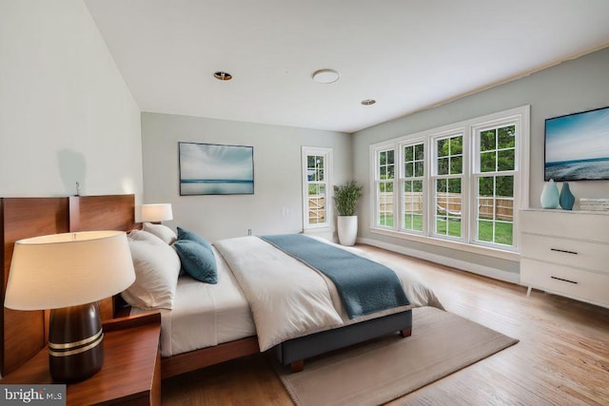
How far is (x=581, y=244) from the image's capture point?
246 cm

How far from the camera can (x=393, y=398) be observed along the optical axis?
1605 mm

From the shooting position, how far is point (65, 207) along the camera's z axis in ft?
4.50

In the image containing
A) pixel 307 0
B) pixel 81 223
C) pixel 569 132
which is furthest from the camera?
pixel 569 132

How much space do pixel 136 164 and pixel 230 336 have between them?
3.09 m

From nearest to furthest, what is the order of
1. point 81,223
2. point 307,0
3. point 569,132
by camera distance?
point 81,223, point 307,0, point 569,132

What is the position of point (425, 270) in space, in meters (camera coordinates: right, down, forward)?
(1.81, 1.01, 3.96)

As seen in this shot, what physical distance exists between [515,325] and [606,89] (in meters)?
2.43

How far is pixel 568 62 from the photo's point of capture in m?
2.80

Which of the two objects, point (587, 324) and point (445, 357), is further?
point (587, 324)

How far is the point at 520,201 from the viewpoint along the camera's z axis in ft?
10.7

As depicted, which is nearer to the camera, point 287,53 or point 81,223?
point 81,223

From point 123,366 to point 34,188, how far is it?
0.87 m

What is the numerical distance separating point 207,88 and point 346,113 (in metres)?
2.29

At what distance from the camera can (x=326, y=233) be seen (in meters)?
5.83

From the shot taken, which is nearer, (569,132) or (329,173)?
(569,132)

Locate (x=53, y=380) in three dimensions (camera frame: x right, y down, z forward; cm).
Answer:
(-92, 65, 97)

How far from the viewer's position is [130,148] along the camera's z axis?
3.35 metres

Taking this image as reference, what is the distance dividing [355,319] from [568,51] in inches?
132

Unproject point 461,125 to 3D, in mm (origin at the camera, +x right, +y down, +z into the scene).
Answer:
(2280, -1130, 3836)

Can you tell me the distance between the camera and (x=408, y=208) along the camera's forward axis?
4914 millimetres

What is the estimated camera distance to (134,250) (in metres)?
1.69

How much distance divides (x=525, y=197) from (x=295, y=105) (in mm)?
3256
